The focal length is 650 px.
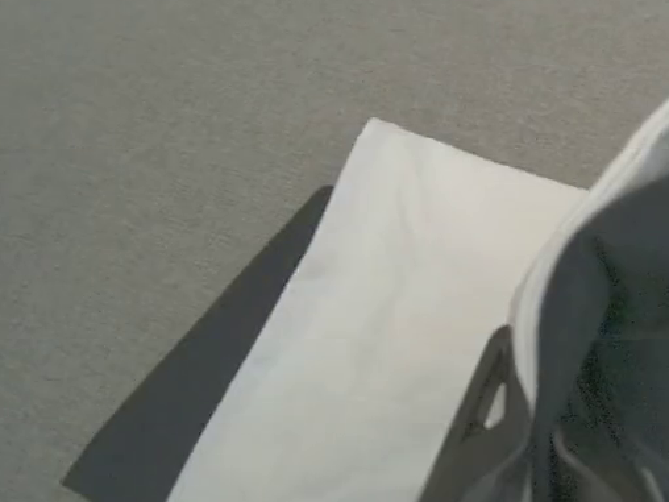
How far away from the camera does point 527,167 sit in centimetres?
25.4

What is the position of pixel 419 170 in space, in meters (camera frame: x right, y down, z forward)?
(0.035, -0.033, 0.266)

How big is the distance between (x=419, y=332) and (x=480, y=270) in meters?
0.032

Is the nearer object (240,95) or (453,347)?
(453,347)

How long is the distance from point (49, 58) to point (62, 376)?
0.188 metres

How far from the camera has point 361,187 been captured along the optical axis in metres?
0.270

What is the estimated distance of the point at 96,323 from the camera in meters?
0.281

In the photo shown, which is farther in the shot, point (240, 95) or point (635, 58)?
point (240, 95)

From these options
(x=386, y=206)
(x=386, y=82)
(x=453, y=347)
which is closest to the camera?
(x=453, y=347)

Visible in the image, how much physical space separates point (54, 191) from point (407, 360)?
0.609ft

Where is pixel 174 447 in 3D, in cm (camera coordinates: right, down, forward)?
(-5.3, 6.8, 24.2)

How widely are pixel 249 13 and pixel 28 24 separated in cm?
13.2

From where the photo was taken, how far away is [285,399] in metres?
0.235

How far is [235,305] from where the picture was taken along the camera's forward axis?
0.261 meters

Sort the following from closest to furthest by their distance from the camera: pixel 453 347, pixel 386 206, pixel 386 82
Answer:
pixel 453 347, pixel 386 206, pixel 386 82

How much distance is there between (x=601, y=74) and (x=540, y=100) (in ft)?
0.102

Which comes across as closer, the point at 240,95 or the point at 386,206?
the point at 386,206

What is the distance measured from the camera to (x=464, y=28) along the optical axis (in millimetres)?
309

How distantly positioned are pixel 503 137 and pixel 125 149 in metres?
0.171

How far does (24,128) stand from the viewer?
1.171 feet

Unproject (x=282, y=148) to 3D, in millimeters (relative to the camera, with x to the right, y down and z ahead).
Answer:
(-20, -44, 297)

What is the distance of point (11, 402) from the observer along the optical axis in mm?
276

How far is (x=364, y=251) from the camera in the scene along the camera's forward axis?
25.4cm
